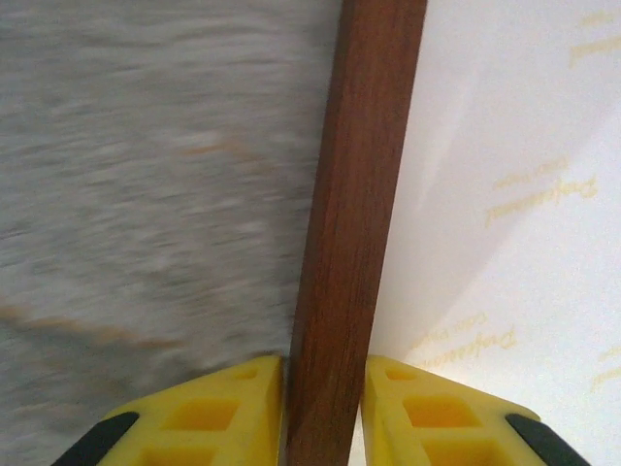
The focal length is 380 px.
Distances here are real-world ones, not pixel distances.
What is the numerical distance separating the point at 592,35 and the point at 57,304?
5.88 inches

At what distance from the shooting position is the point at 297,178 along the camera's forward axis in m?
0.091

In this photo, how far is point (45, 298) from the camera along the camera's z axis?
8.7 centimetres

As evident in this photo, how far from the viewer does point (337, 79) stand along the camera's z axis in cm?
7.8

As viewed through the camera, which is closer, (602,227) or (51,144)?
(51,144)

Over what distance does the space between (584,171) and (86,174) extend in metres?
0.127

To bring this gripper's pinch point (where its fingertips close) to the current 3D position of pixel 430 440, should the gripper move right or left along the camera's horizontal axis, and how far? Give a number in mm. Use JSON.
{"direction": "right", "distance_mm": 16}

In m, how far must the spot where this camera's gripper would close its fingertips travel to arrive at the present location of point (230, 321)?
0.026

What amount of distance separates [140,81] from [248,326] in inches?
2.43

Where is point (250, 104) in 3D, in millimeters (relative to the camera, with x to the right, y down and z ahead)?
(-15, -29, 87)

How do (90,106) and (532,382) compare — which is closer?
(90,106)

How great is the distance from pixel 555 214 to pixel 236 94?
0.090 m

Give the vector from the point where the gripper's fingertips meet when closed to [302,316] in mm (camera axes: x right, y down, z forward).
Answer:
(-4, -17, -9)

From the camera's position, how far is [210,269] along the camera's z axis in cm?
9.1

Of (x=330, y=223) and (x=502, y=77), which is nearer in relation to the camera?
(x=330, y=223)

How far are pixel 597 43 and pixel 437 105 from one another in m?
0.048

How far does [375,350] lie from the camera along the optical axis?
0.101 metres

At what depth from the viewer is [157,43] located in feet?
0.270

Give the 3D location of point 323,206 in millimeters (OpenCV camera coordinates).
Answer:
(2, -6, 78)

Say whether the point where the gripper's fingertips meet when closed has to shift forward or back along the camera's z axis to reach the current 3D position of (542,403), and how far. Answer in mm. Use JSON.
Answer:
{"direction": "forward", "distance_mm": 18}

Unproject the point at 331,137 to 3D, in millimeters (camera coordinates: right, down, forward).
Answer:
(3, -20, 78)

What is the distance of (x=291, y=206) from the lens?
0.092 metres

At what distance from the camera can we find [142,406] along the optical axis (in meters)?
0.066

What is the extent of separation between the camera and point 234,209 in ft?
0.293
